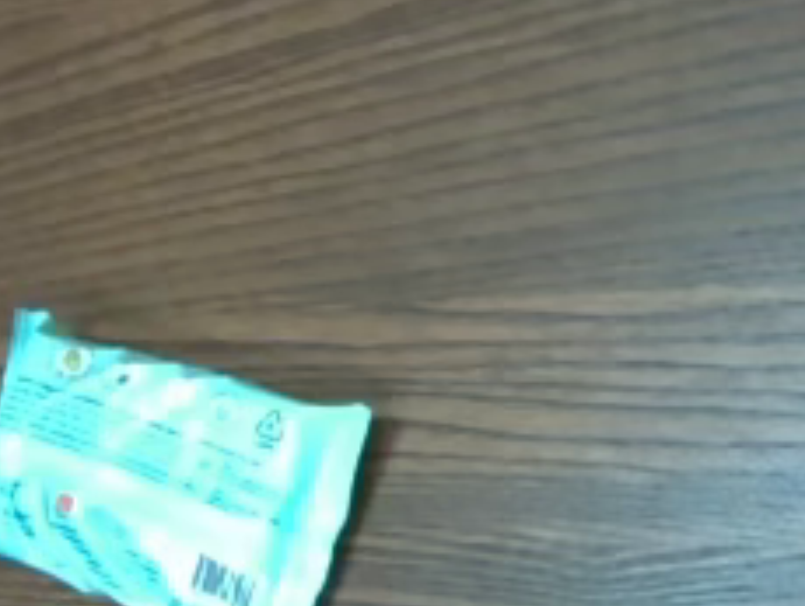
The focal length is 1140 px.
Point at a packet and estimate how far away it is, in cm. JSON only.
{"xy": [166, 478], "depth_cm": 33.6}
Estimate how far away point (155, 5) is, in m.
0.41
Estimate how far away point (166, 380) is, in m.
0.34
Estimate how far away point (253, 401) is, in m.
0.33
